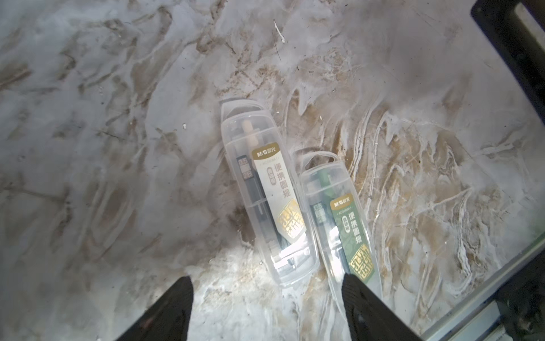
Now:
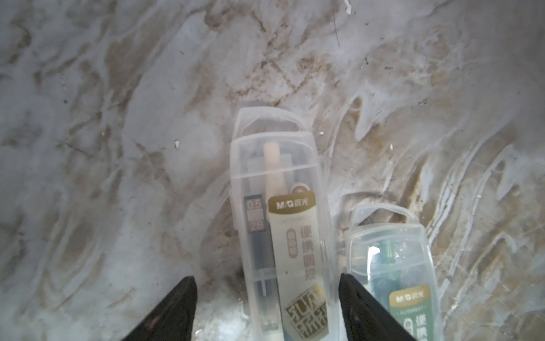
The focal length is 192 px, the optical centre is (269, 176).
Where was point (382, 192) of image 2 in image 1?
[320, 146]
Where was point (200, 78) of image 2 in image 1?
[196, 83]
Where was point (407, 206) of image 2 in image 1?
[336, 153]
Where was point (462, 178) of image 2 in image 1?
[365, 133]
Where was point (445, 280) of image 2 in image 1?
[368, 199]
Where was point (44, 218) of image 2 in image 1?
[87, 188]
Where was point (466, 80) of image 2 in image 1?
[355, 76]
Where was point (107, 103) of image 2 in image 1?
[133, 102]
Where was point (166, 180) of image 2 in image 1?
[179, 151]
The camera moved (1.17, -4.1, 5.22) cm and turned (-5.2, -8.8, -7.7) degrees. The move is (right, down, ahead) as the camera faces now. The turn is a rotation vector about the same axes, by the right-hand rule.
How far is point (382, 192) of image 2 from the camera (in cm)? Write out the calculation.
In image 1: (320, 146)
Lens distortion: small
With the camera's turn undone = (320, 146) rotated by (5.2, 8.8, 7.7) degrees = (360, 135)
Shift in y = 135 - 192 = -57 px
Pixels from centre = 135 - 176 = -41 px
Depth = (focal length * move down - pixels from centre * move ahead) / shift = (192 * (-4.1) - (-41) * 5.22) / (-57) = (-787.2 - (-214.02)) / (-57) = -573.18 / (-57) = 10.1 cm
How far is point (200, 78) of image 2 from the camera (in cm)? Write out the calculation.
In image 1: (196, 83)
Lens distortion: small
With the camera's turn undone = (196, 83) rotated by (5.2, 8.8, 7.7) degrees = (239, 58)
Shift in x = 239 - 200 = 39 px
Pixels from centre = 239 - 269 = -30 px
Depth = (focal length * move right - pixels from centre * move ahead) / shift = (192 * 1.17 - (-30) * 5.22) / 39 = (224.64 - (-156.6)) / 39 = 381.24 / 39 = 9.8 cm
